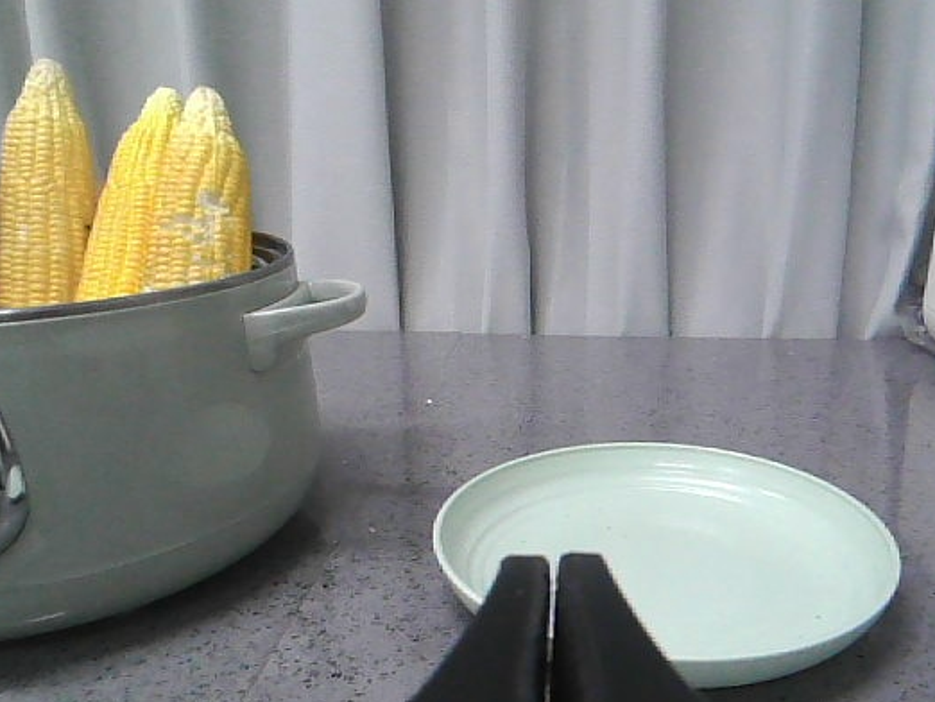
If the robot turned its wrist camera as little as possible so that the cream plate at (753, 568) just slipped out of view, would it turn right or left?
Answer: Left
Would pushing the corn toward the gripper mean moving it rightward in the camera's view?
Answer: Yes
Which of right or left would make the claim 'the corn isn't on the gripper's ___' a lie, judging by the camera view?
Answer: Left
